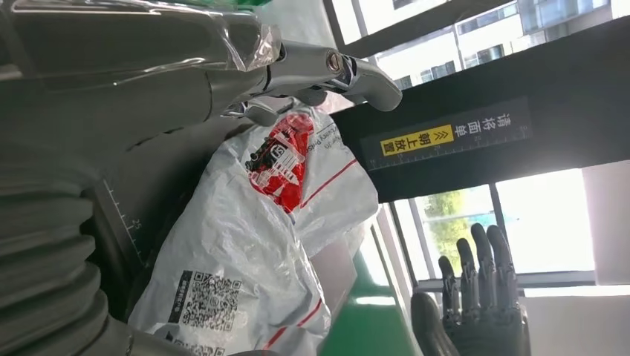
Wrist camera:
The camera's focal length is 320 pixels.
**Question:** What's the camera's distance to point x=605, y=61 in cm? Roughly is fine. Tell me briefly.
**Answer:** The range from the camera to point x=605, y=61 is 33 cm.

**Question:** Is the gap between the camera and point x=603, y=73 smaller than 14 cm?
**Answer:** No.

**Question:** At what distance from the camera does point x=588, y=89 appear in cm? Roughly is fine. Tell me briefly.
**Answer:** Point x=588, y=89 lies at roughly 34 cm from the camera.

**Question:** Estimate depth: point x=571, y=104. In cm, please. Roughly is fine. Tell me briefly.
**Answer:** Point x=571, y=104 sits 35 cm from the camera.

